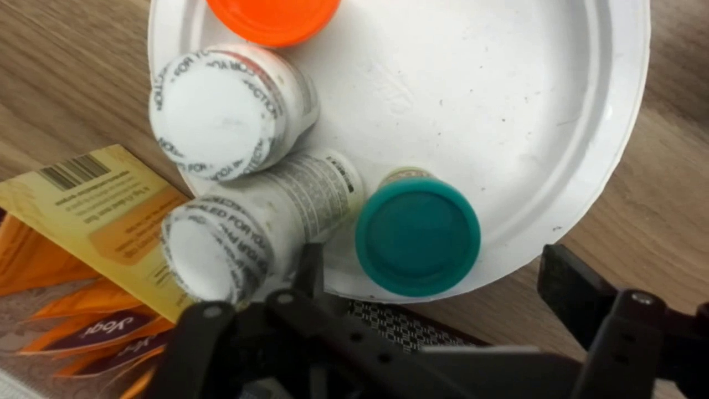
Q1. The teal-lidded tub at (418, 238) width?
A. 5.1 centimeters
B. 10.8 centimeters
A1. A.

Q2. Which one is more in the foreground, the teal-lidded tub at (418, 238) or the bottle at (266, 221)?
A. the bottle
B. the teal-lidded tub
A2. A.

